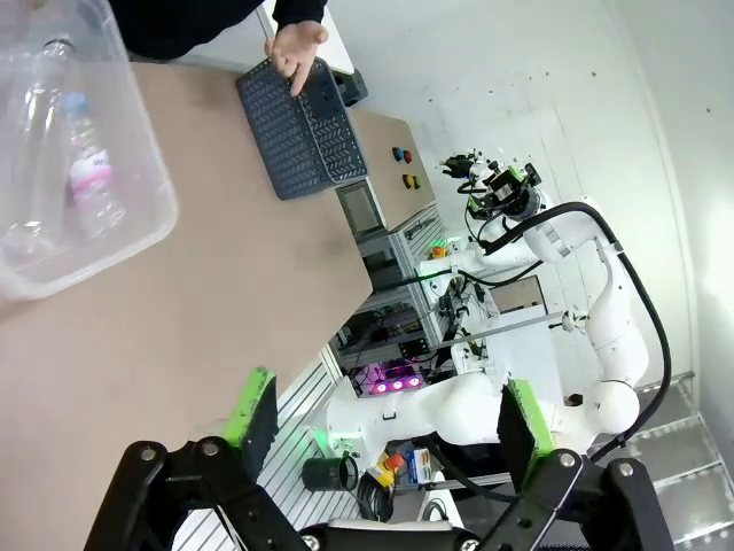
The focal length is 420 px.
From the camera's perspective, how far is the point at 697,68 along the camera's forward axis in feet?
4.77

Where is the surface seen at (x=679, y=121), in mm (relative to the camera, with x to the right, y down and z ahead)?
(1919, -984, 1899)

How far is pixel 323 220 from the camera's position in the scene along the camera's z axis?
96.0 cm

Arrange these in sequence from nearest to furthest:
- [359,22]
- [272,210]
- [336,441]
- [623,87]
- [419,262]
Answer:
[272,210] < [336,441] < [419,262] < [623,87] < [359,22]

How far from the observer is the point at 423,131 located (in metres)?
2.86

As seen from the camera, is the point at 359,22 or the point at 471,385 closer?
the point at 471,385

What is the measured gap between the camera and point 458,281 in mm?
2117

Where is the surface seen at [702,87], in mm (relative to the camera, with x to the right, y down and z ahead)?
(1775, -1024, 1497)

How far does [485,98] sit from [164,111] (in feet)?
8.33

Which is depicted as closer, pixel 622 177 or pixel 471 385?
pixel 471 385

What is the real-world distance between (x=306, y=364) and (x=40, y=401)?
491 millimetres

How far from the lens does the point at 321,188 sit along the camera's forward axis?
79.0cm

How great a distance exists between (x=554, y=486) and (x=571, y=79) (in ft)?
9.79

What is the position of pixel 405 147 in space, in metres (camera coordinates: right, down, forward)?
(0.237, -0.824, 2.466)

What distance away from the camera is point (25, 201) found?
33.5 centimetres

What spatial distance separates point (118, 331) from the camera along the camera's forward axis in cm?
43.1

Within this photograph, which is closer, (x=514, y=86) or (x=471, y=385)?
(x=471, y=385)

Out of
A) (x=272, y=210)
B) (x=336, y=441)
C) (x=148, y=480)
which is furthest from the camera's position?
(x=336, y=441)

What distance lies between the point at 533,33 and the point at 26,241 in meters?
2.97

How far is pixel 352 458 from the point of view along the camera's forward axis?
35.72 inches

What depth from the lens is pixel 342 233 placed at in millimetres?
1030

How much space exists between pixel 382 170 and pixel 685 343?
2.77 metres

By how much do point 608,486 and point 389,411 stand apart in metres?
0.87
